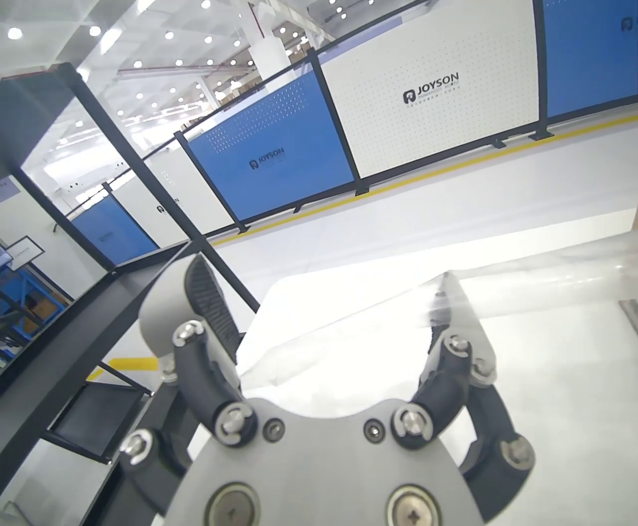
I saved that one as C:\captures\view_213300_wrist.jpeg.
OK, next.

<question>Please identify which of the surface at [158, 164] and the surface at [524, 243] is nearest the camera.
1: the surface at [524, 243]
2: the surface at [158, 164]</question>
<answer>1</answer>
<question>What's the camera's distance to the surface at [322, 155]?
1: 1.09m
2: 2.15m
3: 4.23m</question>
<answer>2</answer>
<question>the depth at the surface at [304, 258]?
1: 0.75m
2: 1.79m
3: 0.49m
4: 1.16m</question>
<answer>2</answer>
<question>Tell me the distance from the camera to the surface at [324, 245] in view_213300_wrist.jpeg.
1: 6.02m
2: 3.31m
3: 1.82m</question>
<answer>3</answer>
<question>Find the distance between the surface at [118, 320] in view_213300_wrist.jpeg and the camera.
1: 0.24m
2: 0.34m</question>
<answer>2</answer>
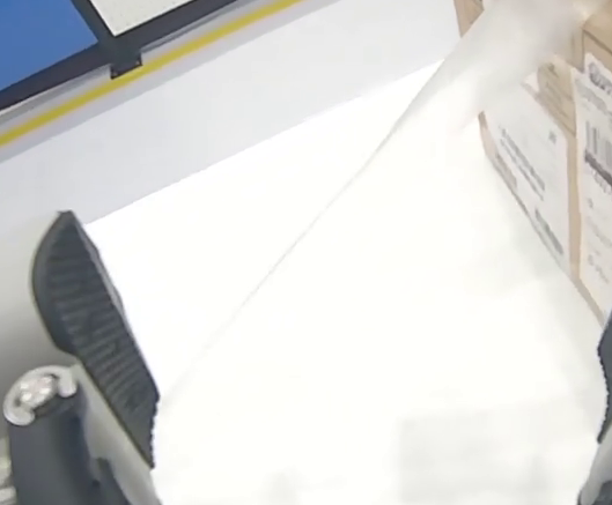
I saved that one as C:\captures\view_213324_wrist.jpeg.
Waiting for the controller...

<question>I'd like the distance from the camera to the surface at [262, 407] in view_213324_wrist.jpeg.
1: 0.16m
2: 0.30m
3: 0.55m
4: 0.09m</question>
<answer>2</answer>
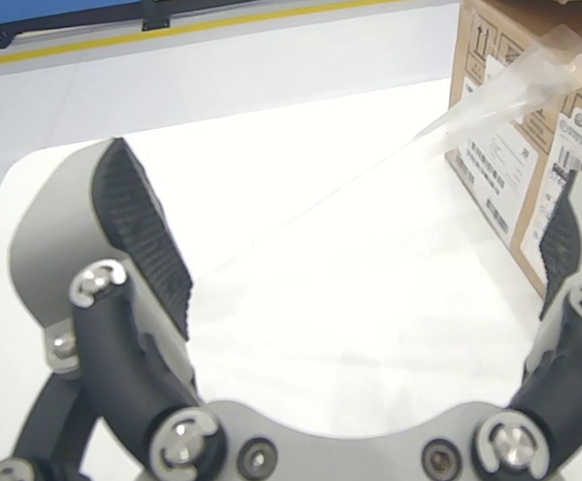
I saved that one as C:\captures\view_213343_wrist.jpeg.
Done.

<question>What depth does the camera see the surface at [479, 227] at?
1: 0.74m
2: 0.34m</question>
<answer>2</answer>
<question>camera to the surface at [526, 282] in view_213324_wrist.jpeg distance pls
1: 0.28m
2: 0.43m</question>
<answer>1</answer>
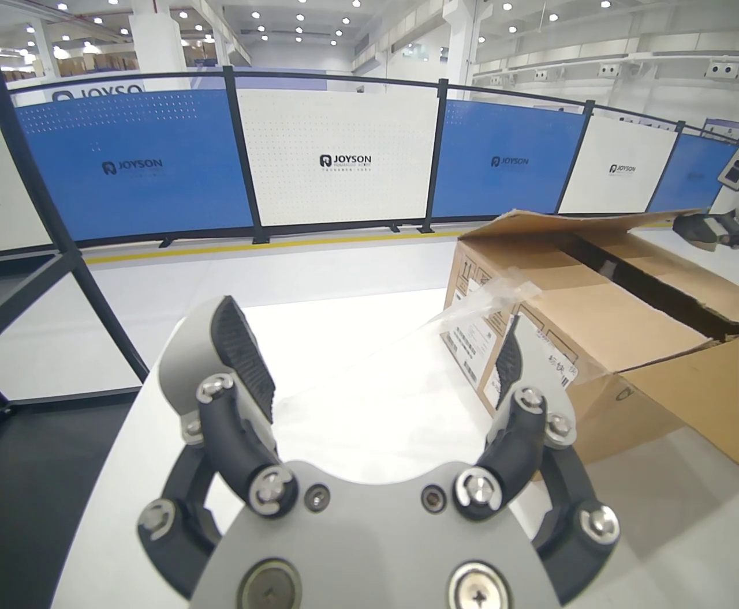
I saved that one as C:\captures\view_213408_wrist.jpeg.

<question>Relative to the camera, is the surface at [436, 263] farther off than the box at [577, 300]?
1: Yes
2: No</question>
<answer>1</answer>
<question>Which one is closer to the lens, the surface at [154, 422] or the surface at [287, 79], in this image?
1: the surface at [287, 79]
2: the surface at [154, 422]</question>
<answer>2</answer>
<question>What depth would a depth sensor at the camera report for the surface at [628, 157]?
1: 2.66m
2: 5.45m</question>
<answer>1</answer>
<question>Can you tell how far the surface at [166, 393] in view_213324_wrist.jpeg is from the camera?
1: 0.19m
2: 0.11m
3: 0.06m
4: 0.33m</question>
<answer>4</answer>
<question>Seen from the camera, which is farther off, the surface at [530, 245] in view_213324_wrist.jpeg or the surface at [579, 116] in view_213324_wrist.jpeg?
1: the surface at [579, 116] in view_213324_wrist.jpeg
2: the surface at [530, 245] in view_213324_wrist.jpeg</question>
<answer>2</answer>
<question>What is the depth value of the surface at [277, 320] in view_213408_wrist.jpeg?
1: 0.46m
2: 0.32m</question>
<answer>1</answer>
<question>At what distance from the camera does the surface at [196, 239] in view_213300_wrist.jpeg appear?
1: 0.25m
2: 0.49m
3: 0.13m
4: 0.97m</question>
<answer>2</answer>
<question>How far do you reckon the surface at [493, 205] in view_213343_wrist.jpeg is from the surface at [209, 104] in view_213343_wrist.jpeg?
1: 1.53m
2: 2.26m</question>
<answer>1</answer>
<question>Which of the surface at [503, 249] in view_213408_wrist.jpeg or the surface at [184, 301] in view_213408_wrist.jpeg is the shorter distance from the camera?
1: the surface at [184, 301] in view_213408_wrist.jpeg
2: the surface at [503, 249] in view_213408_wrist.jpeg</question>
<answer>2</answer>
